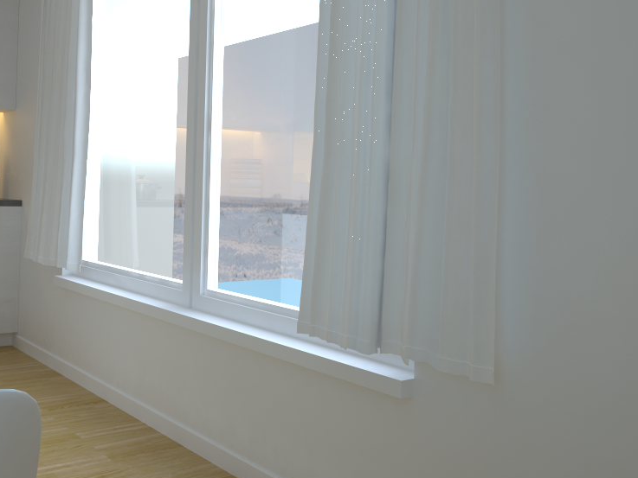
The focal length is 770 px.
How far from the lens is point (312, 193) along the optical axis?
238 cm

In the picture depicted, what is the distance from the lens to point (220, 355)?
2988 mm

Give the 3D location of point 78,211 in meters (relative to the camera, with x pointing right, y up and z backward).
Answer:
(-1.26, 0.14, -3.96)

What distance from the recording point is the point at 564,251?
5.93 ft

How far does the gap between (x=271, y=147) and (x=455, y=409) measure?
1233mm

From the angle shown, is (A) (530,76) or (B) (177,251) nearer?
(A) (530,76)

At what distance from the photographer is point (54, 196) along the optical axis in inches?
160

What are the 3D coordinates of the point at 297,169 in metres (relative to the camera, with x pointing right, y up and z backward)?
(-0.08, 0.25, -2.74)

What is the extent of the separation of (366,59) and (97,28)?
2.51m

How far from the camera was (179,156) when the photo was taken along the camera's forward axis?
3415 mm

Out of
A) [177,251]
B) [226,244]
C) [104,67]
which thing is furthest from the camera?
[104,67]

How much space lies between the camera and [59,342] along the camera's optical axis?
4.34 meters

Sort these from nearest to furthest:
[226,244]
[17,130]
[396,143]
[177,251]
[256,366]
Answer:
[396,143] → [256,366] → [226,244] → [177,251] → [17,130]

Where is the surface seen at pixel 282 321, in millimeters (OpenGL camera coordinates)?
(-131, -291, -2769)

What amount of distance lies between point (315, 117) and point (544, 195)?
80 cm

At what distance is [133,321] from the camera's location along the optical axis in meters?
3.58

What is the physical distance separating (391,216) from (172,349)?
1.52 meters

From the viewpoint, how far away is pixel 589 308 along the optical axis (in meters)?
1.77

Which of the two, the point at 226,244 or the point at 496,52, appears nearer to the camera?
the point at 496,52

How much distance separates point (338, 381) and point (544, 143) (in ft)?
3.36

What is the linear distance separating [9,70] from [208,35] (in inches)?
94.7

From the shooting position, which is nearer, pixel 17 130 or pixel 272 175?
pixel 272 175

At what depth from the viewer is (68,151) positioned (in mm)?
4000
